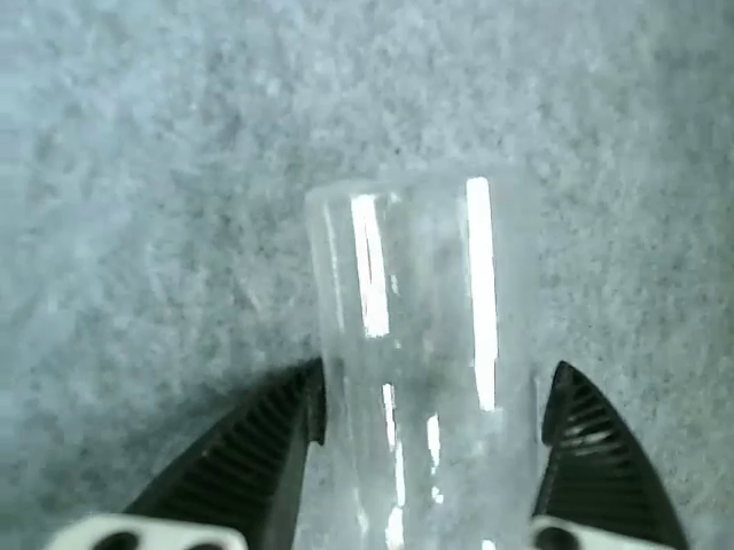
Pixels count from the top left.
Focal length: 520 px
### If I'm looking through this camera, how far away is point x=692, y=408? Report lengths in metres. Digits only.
0.186

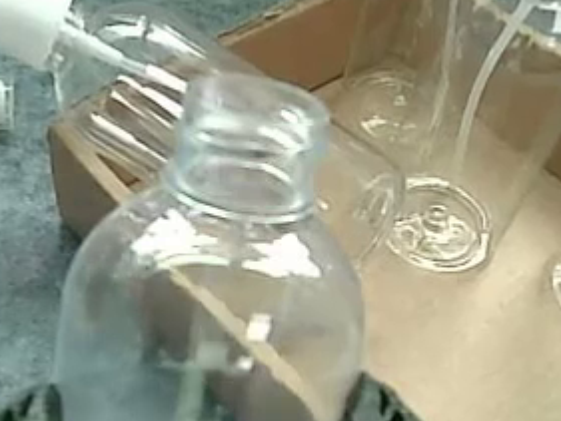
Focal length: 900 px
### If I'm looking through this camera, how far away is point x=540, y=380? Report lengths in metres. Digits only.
0.264

